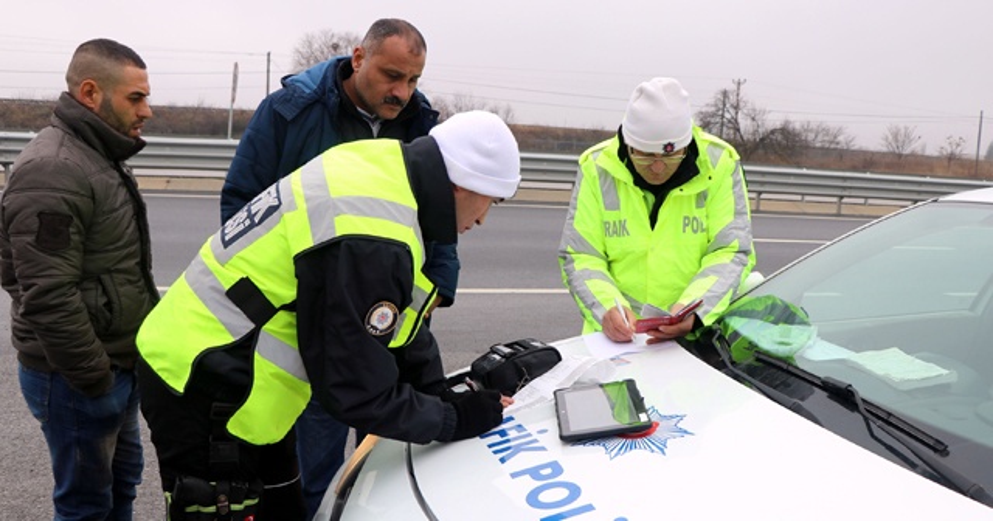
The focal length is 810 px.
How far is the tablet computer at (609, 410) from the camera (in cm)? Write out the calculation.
Opposite edges: (556, 417), (645, 404)
Actual size: about 20.6 cm
Apparent size = sqrt((645 - 556)^2 + (417 - 404)^2) = 90 px
Distance from the camera = focal length * actual size / apparent size = 810 * 20.6 / 90 = 185.4 cm
